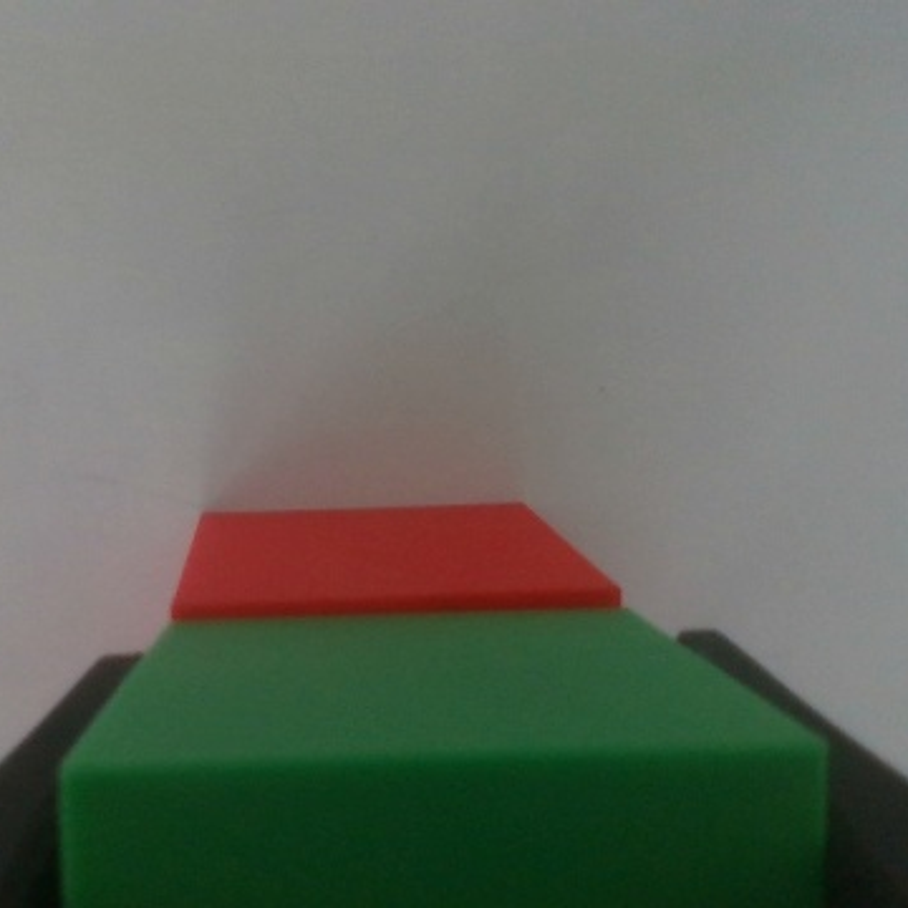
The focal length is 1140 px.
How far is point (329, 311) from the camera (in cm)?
17.1
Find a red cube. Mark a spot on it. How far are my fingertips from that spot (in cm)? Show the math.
Where the fingertips would meet: at (423, 752), depth ≈ 11.9 cm
Red cube: at (392, 556), depth ≈ 15.6 cm
Ahead = object depth - fingertip depth = 15.6 - 11.9 = 3.7 cm
Right of the fingertips ≈ -0.3 cm
Down from the fingertips ≈ -1.7 cm
Distance = √(ahead² + right² + down²) = √(3.7² + (-0.3)² + (-1.7)²) = 4.1 cm
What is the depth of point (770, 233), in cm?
17.4
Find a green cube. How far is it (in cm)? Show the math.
Position in the image: (447, 755)
Edges: (69, 759), (826, 759)
Apparent span = 826 - 69 = 757 px
Real span ≈ 5.7 cm
Distance = focal length × real span / apparent span = 1140 × 5.7 / 757 = 8.6 cm
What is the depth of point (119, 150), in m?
0.167
